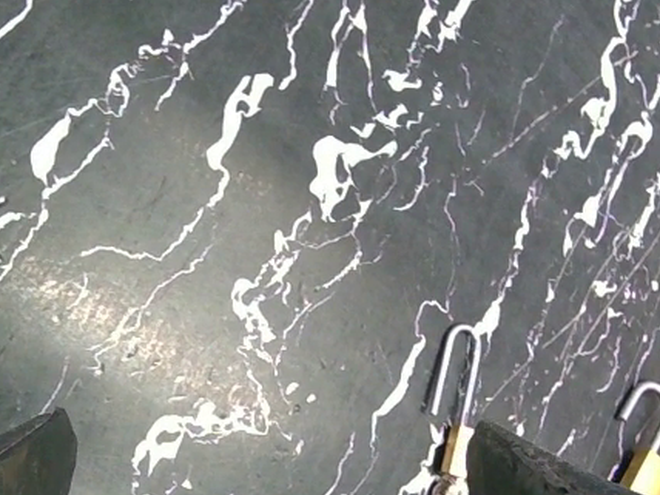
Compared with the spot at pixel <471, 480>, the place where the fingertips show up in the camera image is higher.
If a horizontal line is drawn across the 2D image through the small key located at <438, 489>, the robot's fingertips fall above it.
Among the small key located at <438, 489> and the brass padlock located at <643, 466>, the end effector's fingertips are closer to the small key.
